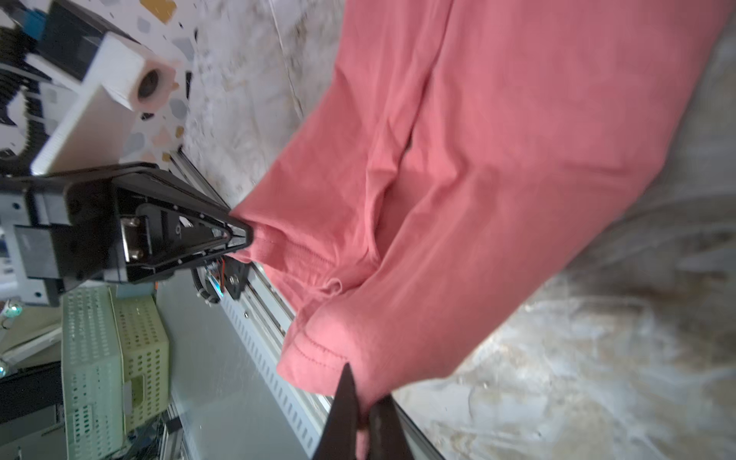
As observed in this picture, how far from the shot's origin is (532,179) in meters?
0.137

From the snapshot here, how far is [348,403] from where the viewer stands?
0.072m

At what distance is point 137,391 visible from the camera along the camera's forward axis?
570 millimetres

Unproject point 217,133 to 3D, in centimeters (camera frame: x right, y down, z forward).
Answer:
(-24.2, -14.7, 43.3)

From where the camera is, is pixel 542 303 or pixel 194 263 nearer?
pixel 542 303

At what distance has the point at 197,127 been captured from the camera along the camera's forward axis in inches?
19.35

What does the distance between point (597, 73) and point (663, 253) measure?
0.086 m

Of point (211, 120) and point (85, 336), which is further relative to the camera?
point (85, 336)

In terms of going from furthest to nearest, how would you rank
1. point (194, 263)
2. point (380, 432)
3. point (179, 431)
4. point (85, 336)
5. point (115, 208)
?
point (179, 431) > point (85, 336) > point (194, 263) > point (115, 208) > point (380, 432)

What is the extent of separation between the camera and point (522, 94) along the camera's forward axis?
14.3 centimetres

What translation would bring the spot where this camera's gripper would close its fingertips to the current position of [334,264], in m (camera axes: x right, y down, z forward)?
(-0.020, -0.024, 0.099)

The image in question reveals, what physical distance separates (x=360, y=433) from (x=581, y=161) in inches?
5.81

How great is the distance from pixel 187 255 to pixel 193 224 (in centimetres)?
2.0

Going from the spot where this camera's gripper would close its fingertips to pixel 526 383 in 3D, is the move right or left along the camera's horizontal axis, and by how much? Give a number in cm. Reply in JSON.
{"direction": "right", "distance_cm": 10.1}

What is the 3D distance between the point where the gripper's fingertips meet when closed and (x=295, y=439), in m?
0.294

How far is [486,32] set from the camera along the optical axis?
0.510ft

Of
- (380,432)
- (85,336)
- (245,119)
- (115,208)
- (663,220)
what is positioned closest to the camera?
(380,432)

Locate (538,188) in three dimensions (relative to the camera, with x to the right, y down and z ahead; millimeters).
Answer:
(91, -19, 133)

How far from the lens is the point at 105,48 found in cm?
13.1

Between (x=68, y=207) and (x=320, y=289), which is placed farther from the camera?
(x=320, y=289)

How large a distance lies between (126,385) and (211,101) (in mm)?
580

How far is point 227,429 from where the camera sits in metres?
0.429

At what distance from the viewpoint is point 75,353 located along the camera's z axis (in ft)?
1.671

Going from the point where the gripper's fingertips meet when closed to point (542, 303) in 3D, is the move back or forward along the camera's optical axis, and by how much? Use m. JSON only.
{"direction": "forward", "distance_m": 0.057}

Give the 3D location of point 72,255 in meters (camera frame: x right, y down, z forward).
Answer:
(-0.160, 0.014, 0.142)

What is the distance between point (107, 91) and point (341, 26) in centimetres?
19.5

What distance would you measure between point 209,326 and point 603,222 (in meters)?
0.550
